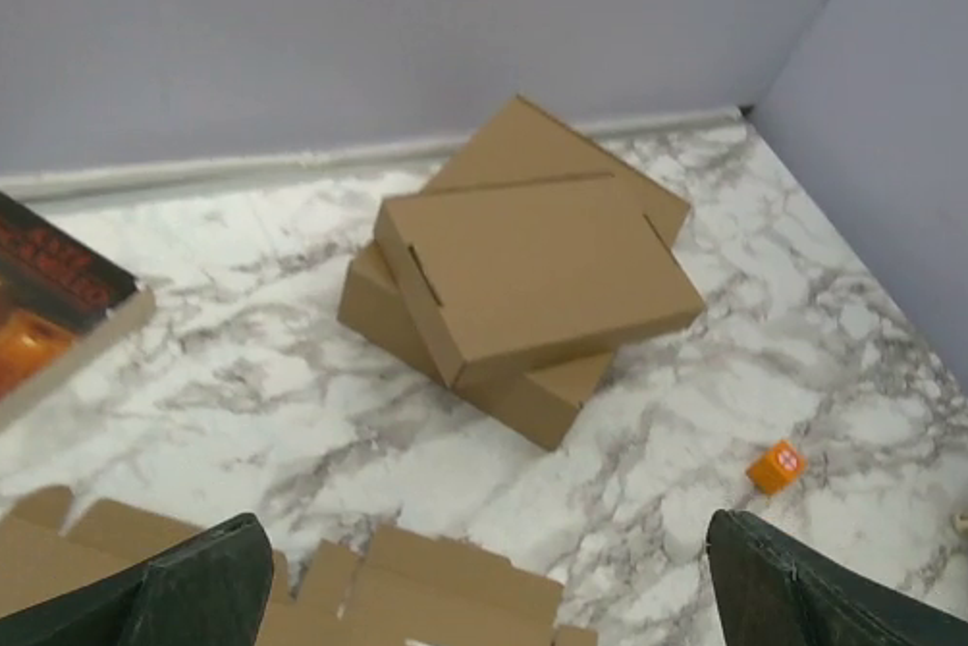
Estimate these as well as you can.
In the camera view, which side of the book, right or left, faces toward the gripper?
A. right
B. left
A. right
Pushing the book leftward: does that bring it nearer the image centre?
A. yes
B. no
B. no
